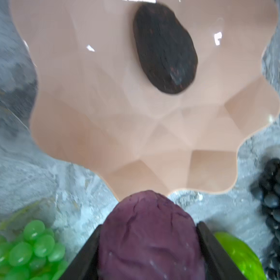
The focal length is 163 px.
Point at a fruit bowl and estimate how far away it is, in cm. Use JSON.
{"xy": [123, 130], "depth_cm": 18.6}
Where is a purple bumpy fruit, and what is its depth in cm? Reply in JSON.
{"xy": [148, 243], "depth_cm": 6.7}
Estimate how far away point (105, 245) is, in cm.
7.0
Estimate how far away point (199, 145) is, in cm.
20.1
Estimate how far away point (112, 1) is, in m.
0.166
